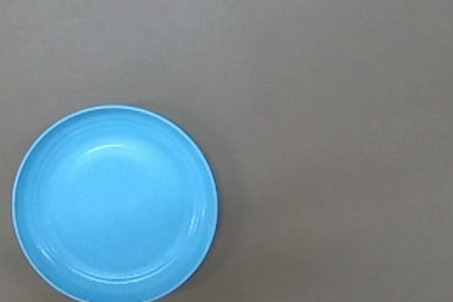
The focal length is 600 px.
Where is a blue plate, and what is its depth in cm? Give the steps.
Pixel: (113, 193)
Opposite edges: (13, 207), (216, 207)
Apparent size = 216 - 13 = 203 px
Real size ≈ 19.6 cm
Depth = focal length · real size / apparent size = 600 · 19.6 / 203 = 57.9 cm
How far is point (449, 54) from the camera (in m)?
0.571
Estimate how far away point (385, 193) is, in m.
0.587
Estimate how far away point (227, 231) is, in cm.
59.6
